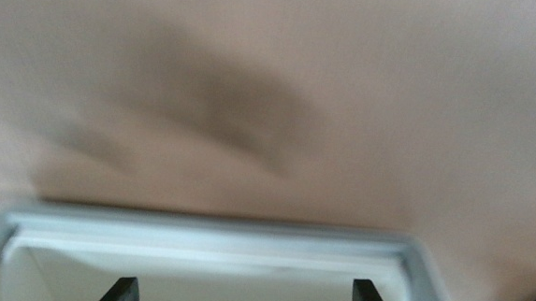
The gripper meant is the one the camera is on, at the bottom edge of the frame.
**Question:** Left/right offset of the shallow white tray at <210, 238> with respect to the end effector, in centimetres? No need to be exact.
**Answer:** left by 3 cm

**Question:** What distance is the shallow white tray at <210, 238> from the camera at, in centimetres? No need to be exact.
**Answer:** 24 cm

